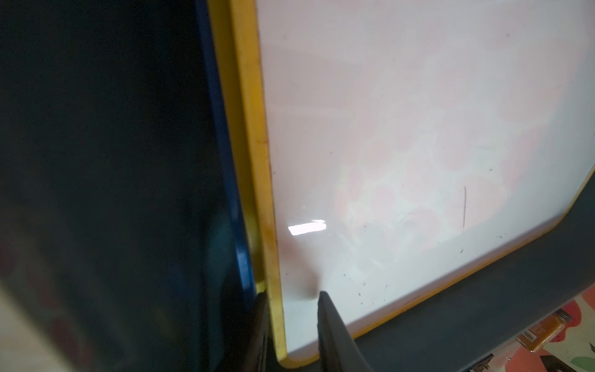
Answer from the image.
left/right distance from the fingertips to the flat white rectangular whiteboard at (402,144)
4.0 centimetres to the right
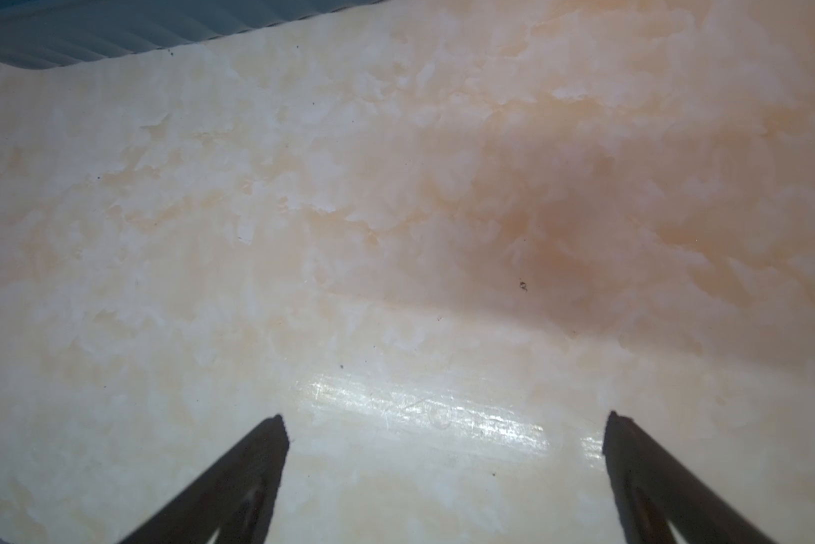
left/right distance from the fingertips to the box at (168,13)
15.7 centimetres to the left
